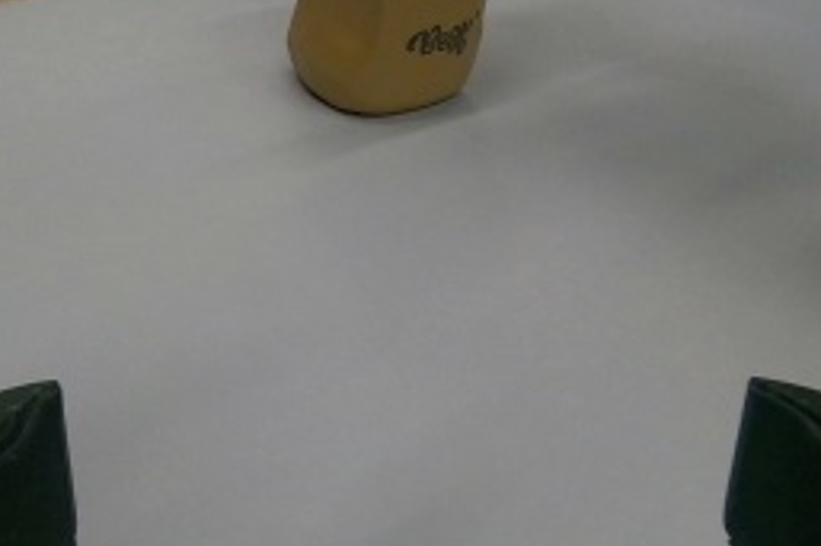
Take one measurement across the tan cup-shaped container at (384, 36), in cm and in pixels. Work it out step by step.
Real span ≈ 8.1 cm
Edge pixels: (289, 47), (477, 47)
Apparent span = 477 - 289 = 188 px
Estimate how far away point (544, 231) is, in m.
0.255
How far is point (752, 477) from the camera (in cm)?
8.9
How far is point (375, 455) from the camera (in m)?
0.177
